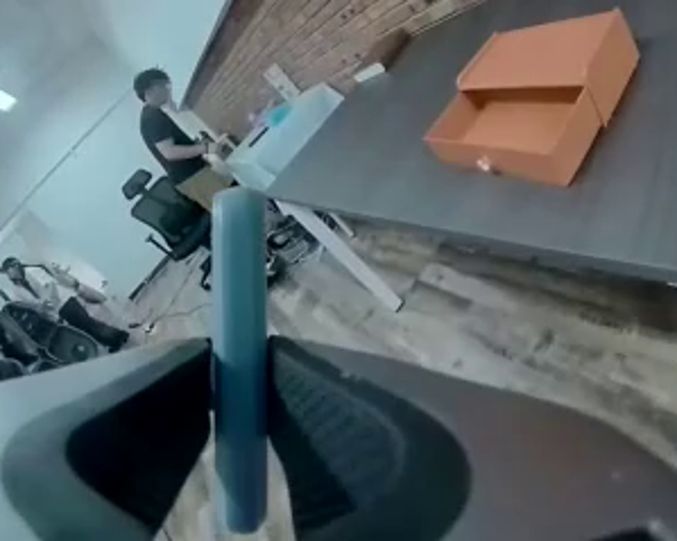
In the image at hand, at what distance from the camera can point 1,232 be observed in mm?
3243

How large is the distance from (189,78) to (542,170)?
10.130ft

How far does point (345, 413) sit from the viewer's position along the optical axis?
8.6 cm

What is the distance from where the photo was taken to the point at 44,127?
3.097 metres

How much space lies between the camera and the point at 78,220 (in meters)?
3.718

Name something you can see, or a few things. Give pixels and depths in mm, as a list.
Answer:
- slim blue stick (241, 259): 97 mm

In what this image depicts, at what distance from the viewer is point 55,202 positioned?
3.504m

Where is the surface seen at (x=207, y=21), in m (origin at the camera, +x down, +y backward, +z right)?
(-1.416, -1.498, -0.697)

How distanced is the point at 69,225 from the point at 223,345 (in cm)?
508.1

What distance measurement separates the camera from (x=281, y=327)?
1.924 metres

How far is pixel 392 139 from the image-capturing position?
740mm

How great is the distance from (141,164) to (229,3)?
3.262 m

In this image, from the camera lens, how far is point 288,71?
5.798 feet

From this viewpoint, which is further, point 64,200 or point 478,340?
point 64,200

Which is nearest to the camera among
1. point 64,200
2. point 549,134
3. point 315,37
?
point 549,134

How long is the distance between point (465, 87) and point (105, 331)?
3.469m

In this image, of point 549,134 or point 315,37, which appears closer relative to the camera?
point 549,134

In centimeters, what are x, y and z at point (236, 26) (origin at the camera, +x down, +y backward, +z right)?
(-142.8, -159.6, -54.1)
